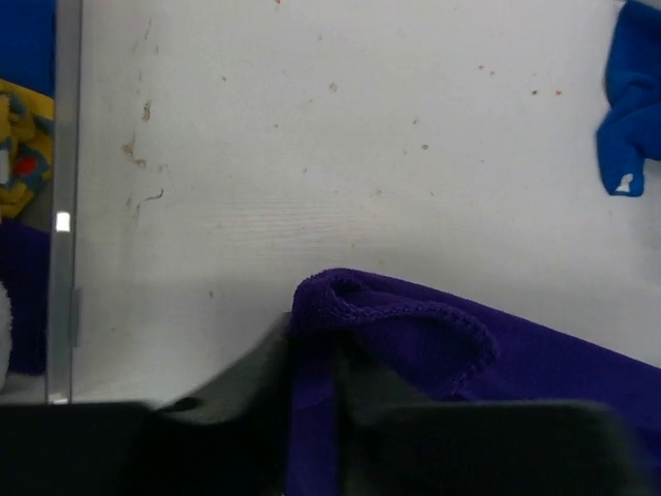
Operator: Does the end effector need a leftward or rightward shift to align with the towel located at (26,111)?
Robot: left
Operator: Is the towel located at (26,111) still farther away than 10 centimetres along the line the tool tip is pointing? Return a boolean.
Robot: True
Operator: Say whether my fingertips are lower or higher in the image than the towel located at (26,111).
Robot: Lower
